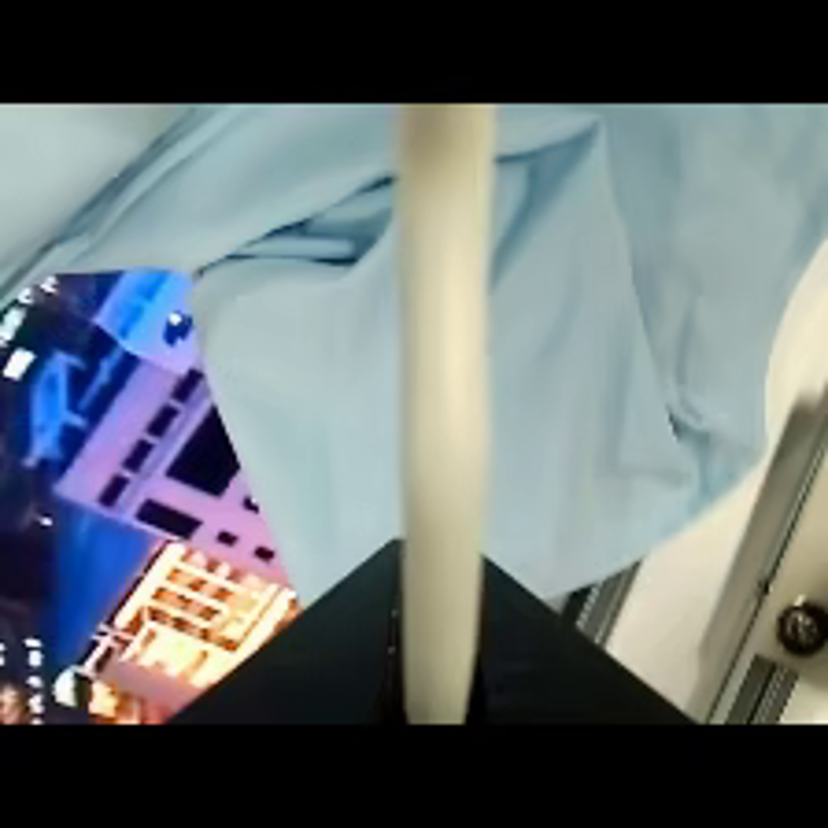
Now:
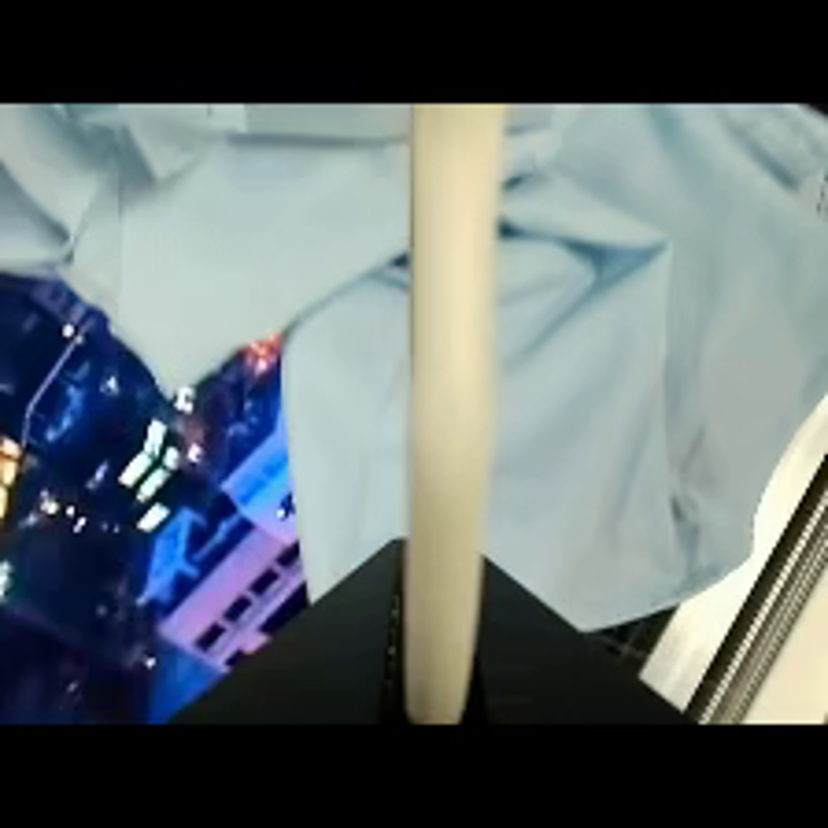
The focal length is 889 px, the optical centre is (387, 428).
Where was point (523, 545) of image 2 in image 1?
[385, 312]
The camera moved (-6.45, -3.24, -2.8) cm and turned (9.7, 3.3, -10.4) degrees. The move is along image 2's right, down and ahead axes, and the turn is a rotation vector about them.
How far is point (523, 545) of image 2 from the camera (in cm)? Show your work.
Same point in image 1: (385, 312)
Lens distortion: small
Corrected for the turn = (385, 312) rotated by (-9.7, -3.3, 10.4) degrees = (341, 459)
Disparity in x = 341 − 523 = -182 px
Pixels from centre = 341 − 387 = -46 px
Depth = (focal length × move right − pixels from centre × move ahead) / disparity = (889 × (-6.45) − (-46) × (-2.8)) / (-182) = (-5734.05 − 128.8) / (-182) = -5862.85 / (-182) = 32.2 cm
